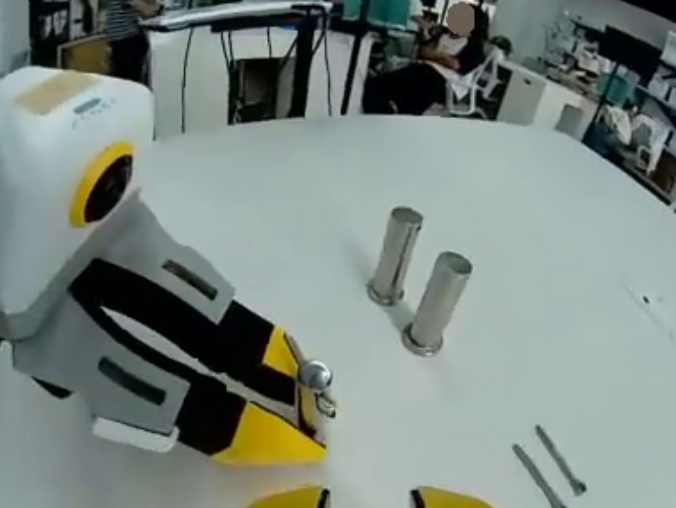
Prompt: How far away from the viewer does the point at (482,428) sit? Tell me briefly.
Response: From where the picture was taken, the point at (482,428) is about 18.2 centimetres away.

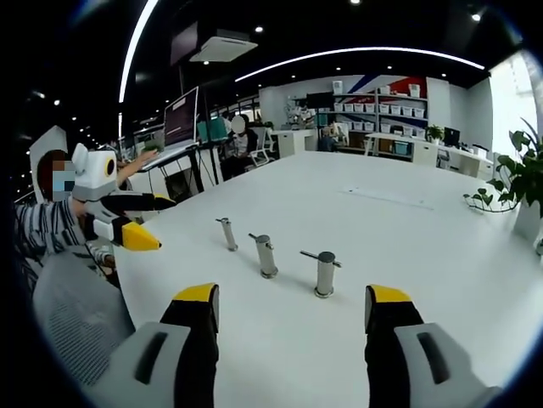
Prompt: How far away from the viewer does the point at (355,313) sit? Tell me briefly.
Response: From where the picture was taken, the point at (355,313) is about 17.9 centimetres away.

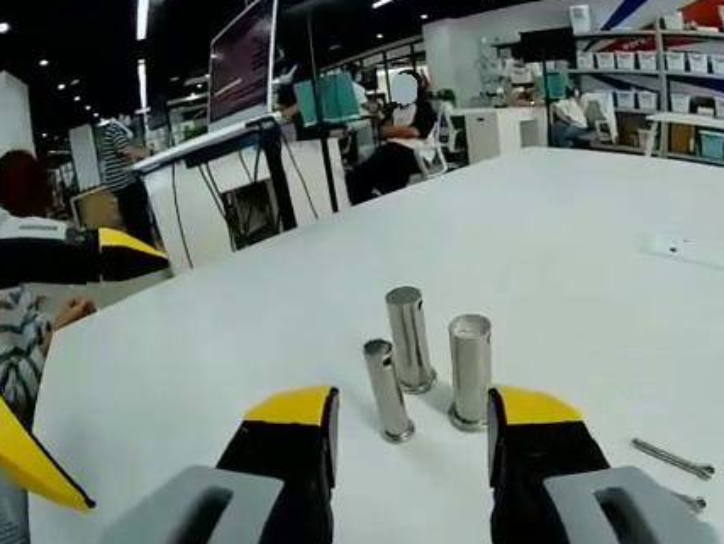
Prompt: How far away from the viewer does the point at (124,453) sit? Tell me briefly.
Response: From where the picture was taken, the point at (124,453) is about 17.7 centimetres away.

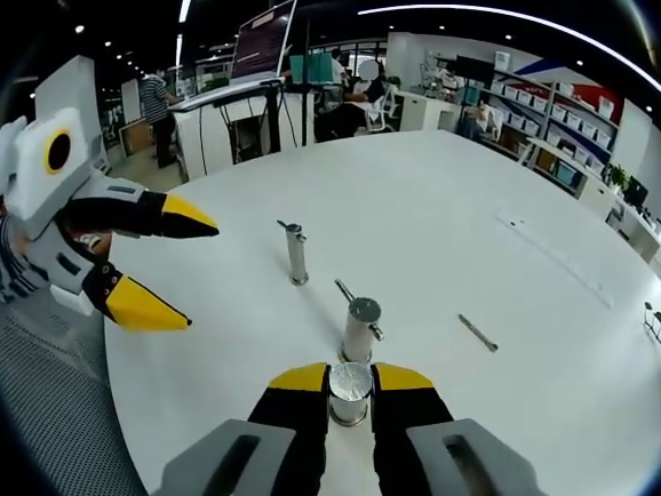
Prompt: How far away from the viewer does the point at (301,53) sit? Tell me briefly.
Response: From where the picture was taken, the point at (301,53) is about 135.5 centimetres away.

